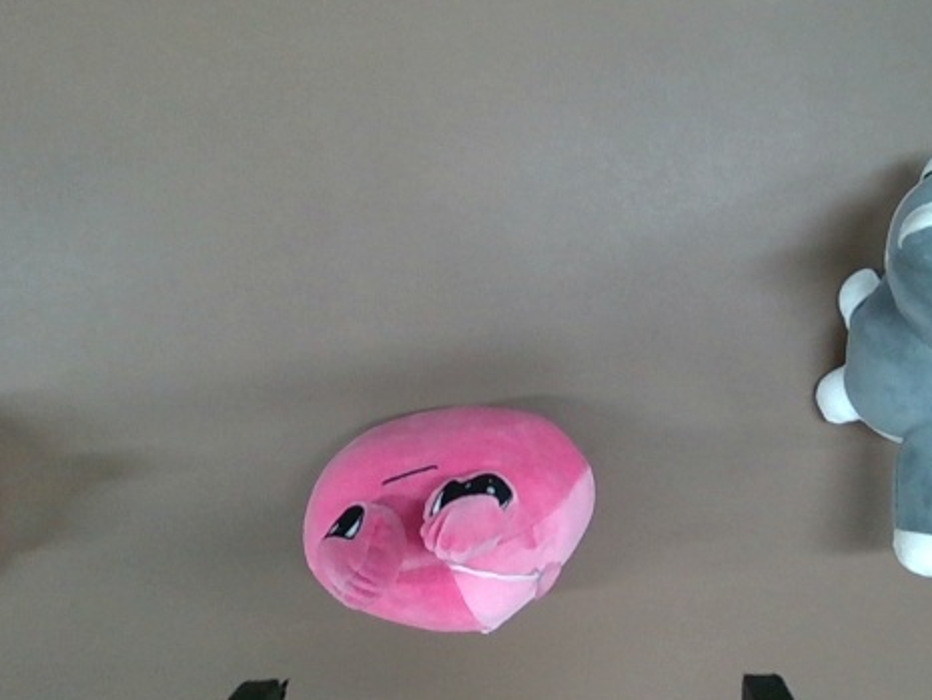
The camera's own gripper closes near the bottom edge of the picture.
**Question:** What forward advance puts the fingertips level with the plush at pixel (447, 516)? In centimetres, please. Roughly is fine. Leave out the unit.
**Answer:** 23

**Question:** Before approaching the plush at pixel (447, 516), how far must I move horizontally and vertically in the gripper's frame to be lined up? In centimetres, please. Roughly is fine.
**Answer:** left by 5, down by 2

